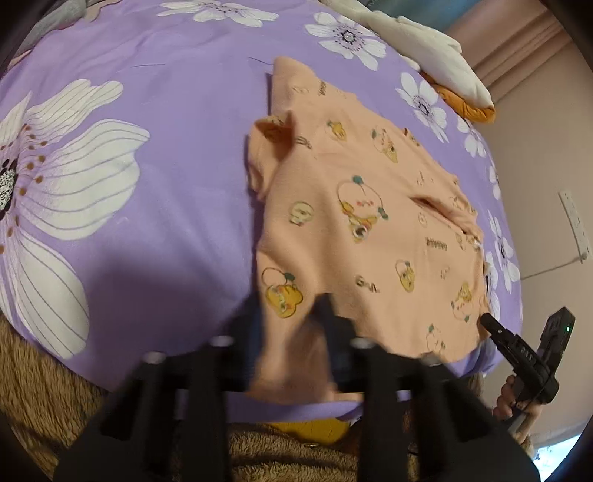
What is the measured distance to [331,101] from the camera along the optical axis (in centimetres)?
17.2

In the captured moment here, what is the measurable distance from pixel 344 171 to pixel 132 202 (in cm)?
13.8

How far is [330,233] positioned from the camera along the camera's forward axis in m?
0.12

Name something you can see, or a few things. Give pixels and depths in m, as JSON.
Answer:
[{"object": "purple bedsheet", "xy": [148, 92], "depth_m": 0.119}]

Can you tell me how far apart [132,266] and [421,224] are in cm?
22.0

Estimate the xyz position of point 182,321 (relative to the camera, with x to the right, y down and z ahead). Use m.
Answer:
(-0.052, 0.035, 0.088)

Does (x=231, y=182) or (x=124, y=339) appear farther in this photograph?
(x=231, y=182)

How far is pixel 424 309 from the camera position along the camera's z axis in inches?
6.44

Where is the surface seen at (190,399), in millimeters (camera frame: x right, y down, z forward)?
(-30, 45, 48)

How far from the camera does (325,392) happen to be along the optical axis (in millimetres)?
99

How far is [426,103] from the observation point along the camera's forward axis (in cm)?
50.7

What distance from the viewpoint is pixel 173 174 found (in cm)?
10.9

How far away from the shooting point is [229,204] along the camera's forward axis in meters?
0.12

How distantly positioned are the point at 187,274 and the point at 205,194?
0.148 ft

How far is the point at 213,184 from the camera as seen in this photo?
120mm

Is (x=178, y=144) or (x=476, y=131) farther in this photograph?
(x=476, y=131)

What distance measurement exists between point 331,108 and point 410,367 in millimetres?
193

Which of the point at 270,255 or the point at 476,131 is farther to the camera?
the point at 476,131
